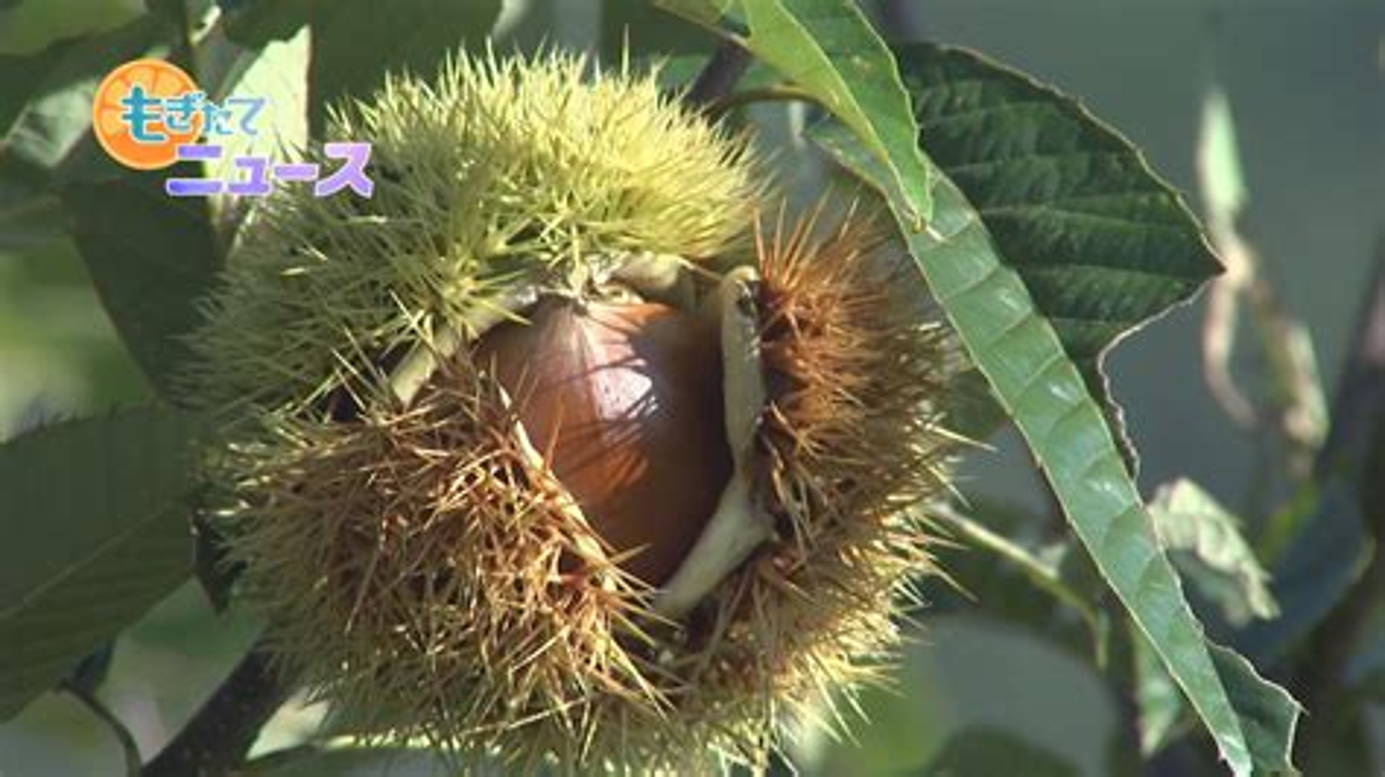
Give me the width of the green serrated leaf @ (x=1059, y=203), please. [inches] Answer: 1.7
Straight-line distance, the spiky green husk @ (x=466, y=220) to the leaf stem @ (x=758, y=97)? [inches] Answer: 2.2
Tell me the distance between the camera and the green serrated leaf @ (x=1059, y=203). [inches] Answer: 19.5
